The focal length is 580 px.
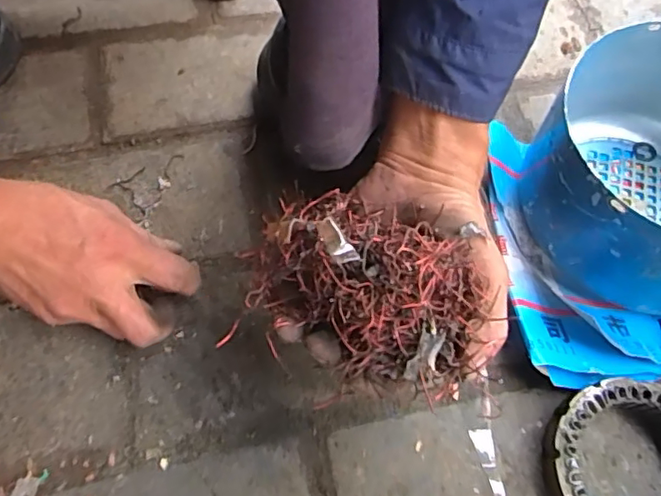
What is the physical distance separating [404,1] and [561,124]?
0.497 ft

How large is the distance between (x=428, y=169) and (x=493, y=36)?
0.080m

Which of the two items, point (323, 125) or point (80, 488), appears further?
point (80, 488)

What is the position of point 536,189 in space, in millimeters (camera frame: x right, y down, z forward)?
(156, -45, 433)

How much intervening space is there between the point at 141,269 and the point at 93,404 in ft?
0.347

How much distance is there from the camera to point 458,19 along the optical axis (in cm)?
28.9

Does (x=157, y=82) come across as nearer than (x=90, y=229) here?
No

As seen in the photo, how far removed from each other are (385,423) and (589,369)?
0.149 metres

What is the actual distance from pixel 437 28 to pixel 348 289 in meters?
0.145

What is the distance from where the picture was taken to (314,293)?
28.7 cm

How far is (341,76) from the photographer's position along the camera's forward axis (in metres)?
0.282

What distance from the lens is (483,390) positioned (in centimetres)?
41.8

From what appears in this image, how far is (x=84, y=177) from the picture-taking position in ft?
1.576

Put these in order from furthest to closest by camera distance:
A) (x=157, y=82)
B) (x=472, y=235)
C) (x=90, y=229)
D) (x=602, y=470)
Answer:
(x=157, y=82) → (x=602, y=470) → (x=90, y=229) → (x=472, y=235)

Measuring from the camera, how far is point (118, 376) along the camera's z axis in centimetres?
41.3

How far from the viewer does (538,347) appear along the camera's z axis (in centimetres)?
39.9

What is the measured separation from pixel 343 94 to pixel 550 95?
0.343 meters

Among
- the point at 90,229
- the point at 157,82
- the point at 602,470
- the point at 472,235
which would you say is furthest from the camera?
the point at 157,82

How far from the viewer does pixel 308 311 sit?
295mm

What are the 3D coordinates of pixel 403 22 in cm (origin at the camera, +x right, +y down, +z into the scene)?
(4.0, -12.2, 30.4)

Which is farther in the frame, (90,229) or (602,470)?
(602,470)

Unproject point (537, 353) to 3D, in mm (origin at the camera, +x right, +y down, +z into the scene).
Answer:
(141, 71, 397)

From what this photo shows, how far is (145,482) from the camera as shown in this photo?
1.269 feet
